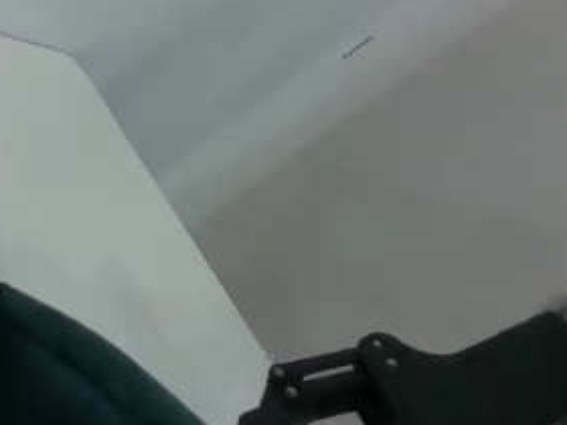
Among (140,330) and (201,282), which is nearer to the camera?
(140,330)

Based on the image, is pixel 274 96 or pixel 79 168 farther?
pixel 274 96

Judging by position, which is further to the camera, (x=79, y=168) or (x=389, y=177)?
(x=389, y=177)

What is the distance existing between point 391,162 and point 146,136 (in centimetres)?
60.3

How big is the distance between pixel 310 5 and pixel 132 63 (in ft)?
0.723

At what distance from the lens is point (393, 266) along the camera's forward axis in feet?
5.963

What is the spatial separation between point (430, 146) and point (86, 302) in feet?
3.745

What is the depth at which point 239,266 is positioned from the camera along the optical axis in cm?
186.1

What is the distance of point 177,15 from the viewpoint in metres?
0.995

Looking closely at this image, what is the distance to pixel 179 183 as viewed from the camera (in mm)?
1564

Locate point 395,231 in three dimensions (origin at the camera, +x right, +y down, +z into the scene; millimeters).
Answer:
(160, 28, 1812)

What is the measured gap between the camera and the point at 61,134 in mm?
834

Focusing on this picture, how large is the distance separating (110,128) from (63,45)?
0.237 feet

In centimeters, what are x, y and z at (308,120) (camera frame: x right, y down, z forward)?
(3.3, -12.3, 166.7)

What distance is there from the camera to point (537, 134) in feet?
5.793

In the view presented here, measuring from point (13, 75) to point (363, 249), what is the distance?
3.478ft

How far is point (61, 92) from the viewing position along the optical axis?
34.86 inches

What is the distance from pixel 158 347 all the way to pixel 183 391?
1.25 inches

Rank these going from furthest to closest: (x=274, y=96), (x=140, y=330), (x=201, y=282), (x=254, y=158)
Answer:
1. (x=254, y=158)
2. (x=274, y=96)
3. (x=201, y=282)
4. (x=140, y=330)

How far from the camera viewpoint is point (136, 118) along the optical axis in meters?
1.200

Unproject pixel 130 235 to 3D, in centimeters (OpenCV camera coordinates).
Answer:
(-10.4, 1.6, 83.6)

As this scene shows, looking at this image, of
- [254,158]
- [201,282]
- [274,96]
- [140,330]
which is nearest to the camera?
[140,330]

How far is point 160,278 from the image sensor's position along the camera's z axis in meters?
0.837
